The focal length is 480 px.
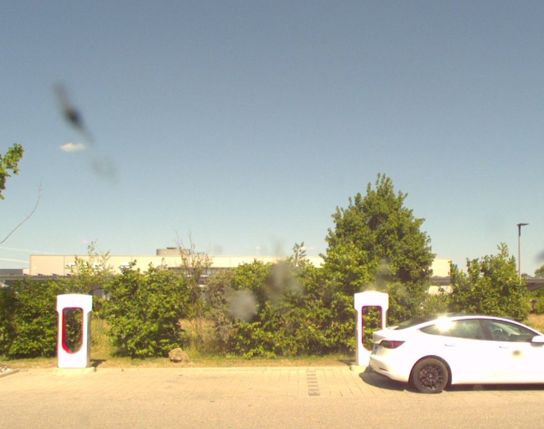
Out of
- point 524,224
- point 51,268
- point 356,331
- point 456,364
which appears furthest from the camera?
point 51,268

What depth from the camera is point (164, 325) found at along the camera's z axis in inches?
524

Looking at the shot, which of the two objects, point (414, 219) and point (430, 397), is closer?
point (430, 397)

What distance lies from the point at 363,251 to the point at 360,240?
582 millimetres

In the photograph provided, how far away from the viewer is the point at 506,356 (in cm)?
830

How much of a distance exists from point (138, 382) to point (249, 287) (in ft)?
15.9

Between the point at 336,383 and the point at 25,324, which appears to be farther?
the point at 25,324

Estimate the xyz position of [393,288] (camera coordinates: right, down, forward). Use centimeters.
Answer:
(401, 239, 1529)

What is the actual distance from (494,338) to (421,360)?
4.66ft

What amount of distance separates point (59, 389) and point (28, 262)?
72584 millimetres

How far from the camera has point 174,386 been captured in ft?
30.3

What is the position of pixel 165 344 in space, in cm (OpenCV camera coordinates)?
(-302, 367, 1351)

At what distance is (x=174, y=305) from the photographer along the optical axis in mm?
13436

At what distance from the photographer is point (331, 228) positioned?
16.3 meters

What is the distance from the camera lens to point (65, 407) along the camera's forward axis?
7.33 m

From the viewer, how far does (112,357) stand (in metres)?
13.2

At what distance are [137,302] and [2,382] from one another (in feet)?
14.9

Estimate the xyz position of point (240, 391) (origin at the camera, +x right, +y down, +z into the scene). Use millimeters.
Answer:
(-575, 3272, 8625)

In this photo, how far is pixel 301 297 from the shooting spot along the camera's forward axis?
13172 mm

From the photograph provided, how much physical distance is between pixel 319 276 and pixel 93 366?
6.20 m

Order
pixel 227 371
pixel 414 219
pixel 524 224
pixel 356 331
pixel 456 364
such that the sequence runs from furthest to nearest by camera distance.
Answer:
pixel 524 224 → pixel 414 219 → pixel 356 331 → pixel 227 371 → pixel 456 364

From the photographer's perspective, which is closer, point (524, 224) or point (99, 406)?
point (99, 406)

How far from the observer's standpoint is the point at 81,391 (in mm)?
8973
